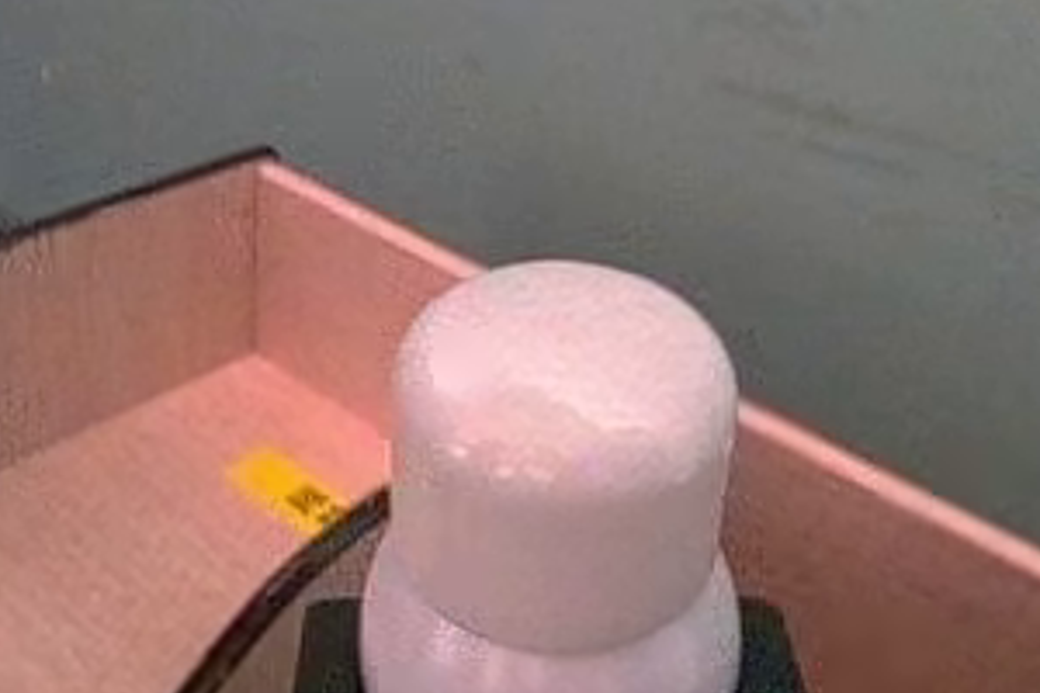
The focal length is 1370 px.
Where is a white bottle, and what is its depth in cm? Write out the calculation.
Location: (546, 625)
Edge pixels: (364, 606), (732, 600)
Size in the image = √((732 - 364)² + (606 - 600)²) = 368 px
Real size ≈ 3.8 cm
Depth = focal length · real size / size in the image = 1370 · 3.8 / 368 = 14.1 cm
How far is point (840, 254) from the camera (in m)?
0.327
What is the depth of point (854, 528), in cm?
23.8
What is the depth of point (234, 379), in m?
0.341
